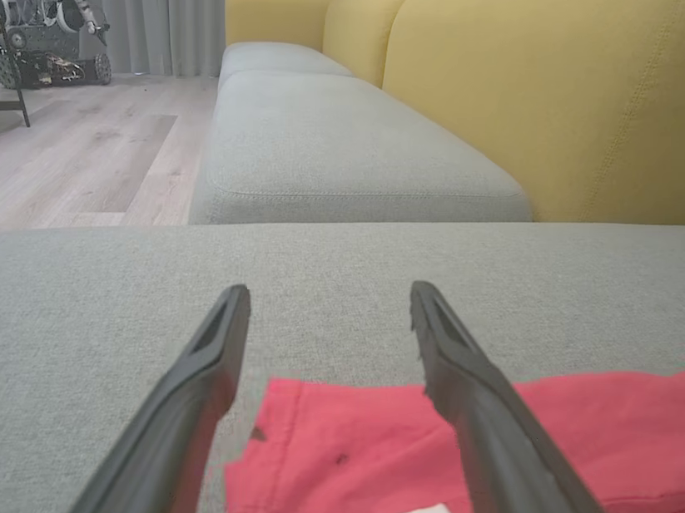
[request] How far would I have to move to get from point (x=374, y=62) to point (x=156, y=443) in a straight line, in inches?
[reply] Roughly 69.0 inches.
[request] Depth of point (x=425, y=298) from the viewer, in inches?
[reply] Roughly 3.9 inches.
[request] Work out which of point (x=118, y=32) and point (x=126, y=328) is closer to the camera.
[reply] Point (x=126, y=328).
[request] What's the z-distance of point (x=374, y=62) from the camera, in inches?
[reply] Roughly 63.5 inches.
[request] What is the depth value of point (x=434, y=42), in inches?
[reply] Roughly 44.9 inches.
